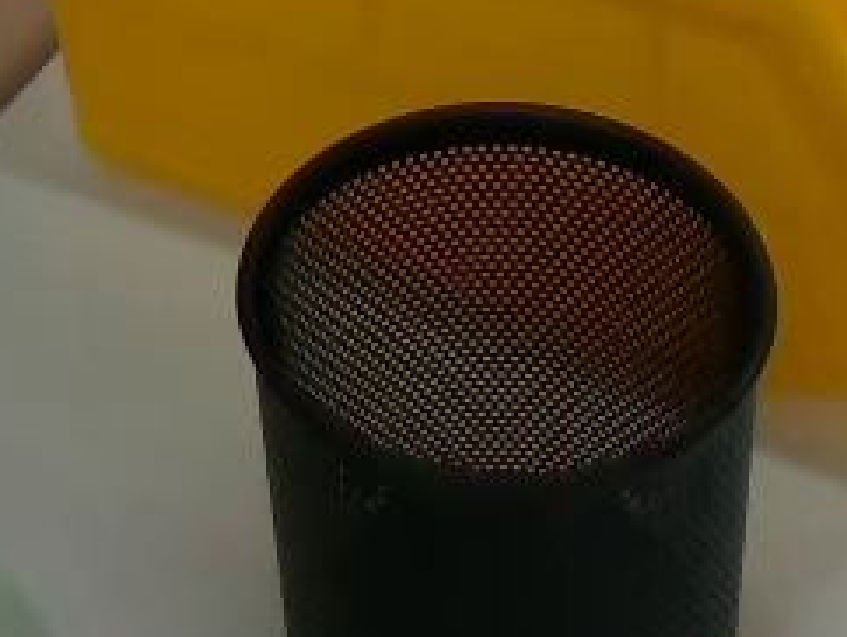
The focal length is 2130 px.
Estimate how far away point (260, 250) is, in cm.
34.3
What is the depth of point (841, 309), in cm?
40.6
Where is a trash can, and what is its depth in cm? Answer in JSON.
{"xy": [505, 306], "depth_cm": 39.2}
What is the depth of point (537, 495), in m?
0.304
